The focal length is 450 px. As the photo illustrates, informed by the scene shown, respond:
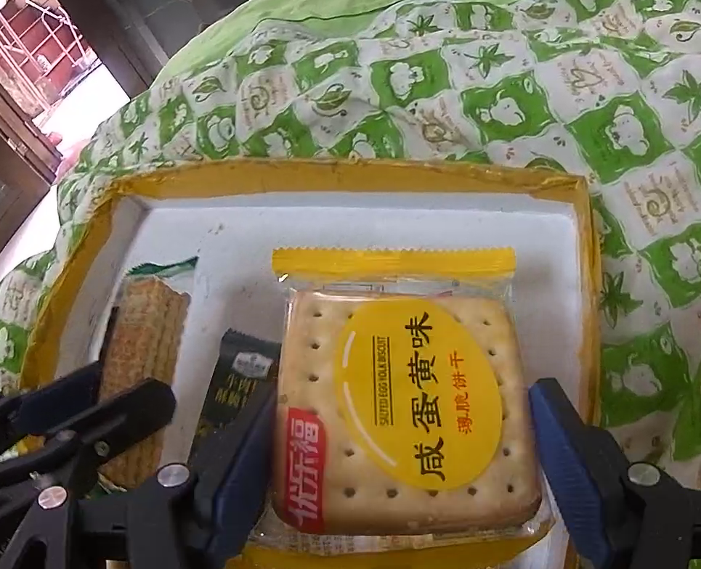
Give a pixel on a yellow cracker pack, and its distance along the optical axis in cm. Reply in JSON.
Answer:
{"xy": [412, 403], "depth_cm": 10.5}

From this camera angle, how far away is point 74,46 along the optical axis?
114.07 inches

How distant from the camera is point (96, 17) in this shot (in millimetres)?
953

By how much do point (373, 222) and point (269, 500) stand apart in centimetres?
16.3

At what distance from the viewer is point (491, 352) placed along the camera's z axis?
11.4 cm

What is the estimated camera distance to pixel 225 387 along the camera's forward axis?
0.211 meters

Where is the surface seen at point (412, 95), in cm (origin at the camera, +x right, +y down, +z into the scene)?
(3.2, -10.4, 22.7)

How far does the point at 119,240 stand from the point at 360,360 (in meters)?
0.248

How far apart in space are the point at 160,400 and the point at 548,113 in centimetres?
22.0

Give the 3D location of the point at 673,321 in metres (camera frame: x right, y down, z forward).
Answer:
(0.137, 0.017, 0.155)

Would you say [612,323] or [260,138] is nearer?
[612,323]

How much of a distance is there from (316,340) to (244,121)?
0.668 feet

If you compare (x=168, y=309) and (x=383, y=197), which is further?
(x=383, y=197)

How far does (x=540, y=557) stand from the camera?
128 mm

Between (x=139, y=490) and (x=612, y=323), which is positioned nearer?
(x=139, y=490)

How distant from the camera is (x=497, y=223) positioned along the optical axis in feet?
0.682

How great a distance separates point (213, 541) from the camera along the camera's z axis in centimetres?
6.9

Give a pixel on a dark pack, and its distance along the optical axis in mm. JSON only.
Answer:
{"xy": [234, 389], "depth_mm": 208}

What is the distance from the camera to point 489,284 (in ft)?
0.449
